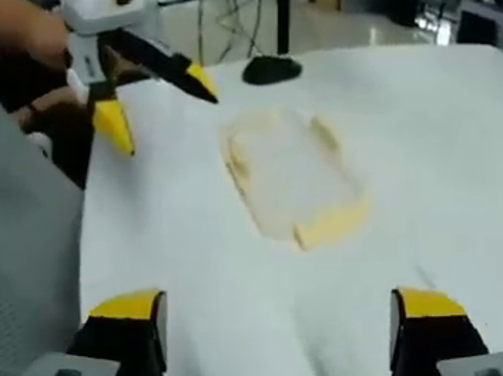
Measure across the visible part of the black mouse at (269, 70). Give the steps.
Real size ~ 9.6 cm
Opposite edges: (244, 70), (301, 70)
Apparent size = 301 - 244 = 57 px
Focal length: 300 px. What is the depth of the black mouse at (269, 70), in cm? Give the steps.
Depth = focal length * real size / apparent size = 300 * 9.6 / 57 = 50.5 cm
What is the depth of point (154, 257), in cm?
22.3
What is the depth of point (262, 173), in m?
0.309
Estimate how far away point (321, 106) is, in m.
0.425
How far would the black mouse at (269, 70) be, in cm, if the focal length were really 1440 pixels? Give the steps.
Depth = focal length * real size / apparent size = 1440 * 9.6 / 57 = 242.5 cm
